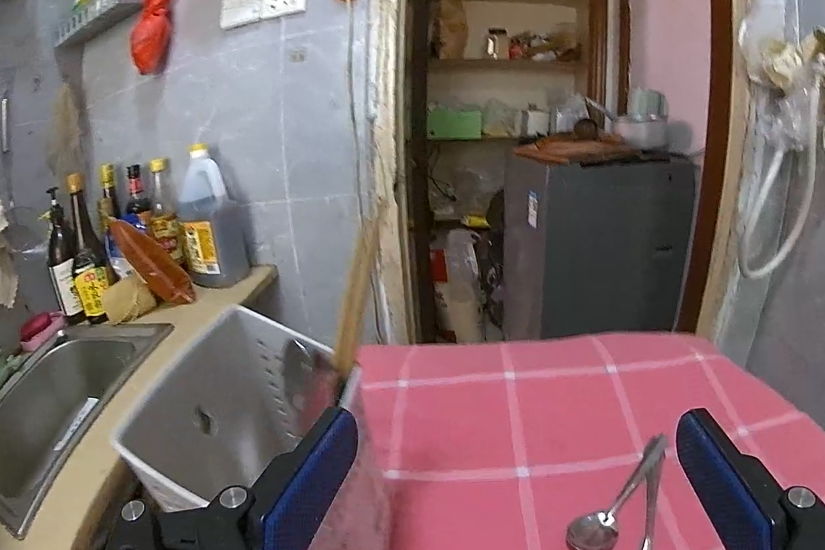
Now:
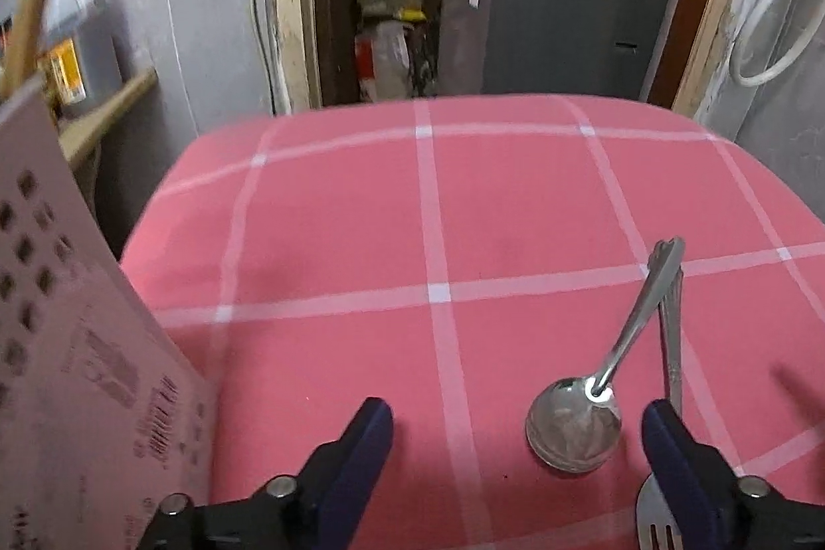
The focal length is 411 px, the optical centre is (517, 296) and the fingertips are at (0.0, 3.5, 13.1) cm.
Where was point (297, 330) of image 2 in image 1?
[440, 487]
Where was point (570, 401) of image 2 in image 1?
[590, 521]
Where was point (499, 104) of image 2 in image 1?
[555, 347]
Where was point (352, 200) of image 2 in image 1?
[469, 418]
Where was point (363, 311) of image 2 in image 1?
[480, 480]
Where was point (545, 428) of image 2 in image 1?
[576, 533]
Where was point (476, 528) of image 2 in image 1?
out of view
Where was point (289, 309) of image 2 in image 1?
[434, 476]
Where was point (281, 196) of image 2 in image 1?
[422, 410]
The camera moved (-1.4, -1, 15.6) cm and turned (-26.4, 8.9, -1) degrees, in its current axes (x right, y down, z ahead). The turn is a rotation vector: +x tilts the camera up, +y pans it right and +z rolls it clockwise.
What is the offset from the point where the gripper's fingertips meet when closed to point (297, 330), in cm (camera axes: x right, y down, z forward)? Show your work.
Match in image 1: (440, 487)
Lens distortion: too large to triangulate
Estimated depth ≈ 15.3 cm
Right of the camera ≈ -9.2 cm
Down from the camera ≈ 1.4 cm
Offset = (right, down, depth) − fingertips = (-9.2, 1.4, 15.3) − (0.0, 3.5, 13.1) = (-9.2, -2.1, 2.2) cm
If I closed now, would that point be between the fingertips? no
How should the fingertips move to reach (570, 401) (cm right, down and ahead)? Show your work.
Match in image 1: (590, 521)
Lens distortion: too large to triangulate
Estimated depth ≈ 14.4 cm
Right of the camera = (x − centre x) × depth / focal length = (570 − 517) × 14.4 / 411 = 1.9 cm
Down from the camera = (y − centre y) × depth / focal length = (401 − 296) × 14.4 / 411 = 3.7 cm
Offset = (right, down, depth) − fingertips = (1.9, 3.7, 14.4) − (0.0, 3.5, 13.1) = (1.9, 0.2, 1.3) cm
If I closed now, would that point be between the fingertips? maybe
